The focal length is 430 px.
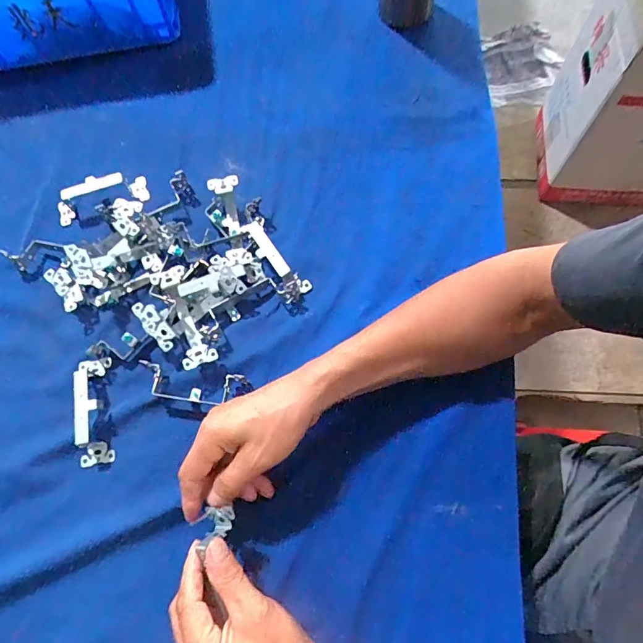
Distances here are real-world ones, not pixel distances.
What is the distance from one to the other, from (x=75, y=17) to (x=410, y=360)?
22.35 inches

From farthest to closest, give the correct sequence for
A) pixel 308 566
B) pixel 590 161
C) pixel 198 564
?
pixel 590 161 > pixel 308 566 > pixel 198 564

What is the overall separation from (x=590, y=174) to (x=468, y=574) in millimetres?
1027

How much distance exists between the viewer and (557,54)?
1.640m

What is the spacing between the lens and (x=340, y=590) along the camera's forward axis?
0.375 meters

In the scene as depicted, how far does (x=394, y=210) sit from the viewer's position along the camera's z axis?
1.763 feet

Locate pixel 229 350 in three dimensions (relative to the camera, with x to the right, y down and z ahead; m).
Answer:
(-0.093, 0.030, 0.441)

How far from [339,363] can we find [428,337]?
0.080m

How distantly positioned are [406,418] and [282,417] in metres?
0.131

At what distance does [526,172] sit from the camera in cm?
117.6

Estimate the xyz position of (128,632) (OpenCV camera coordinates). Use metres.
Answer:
(-0.165, 0.267, 0.372)

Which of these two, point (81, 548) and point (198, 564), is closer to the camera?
point (198, 564)

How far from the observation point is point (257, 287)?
46.3 cm

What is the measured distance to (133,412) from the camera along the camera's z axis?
1.419 ft

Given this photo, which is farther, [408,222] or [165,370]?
[408,222]

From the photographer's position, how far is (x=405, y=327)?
373 mm

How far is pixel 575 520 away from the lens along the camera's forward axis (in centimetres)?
42.5

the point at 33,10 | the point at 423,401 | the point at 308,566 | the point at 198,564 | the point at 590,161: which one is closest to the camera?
the point at 198,564

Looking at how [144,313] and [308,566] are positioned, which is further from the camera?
[144,313]

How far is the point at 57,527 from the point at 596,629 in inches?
18.39

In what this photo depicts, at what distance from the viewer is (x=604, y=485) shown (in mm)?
430

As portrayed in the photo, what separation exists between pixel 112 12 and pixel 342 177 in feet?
1.115

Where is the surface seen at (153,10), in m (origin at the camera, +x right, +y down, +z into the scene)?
(-0.205, -0.379, 0.529)
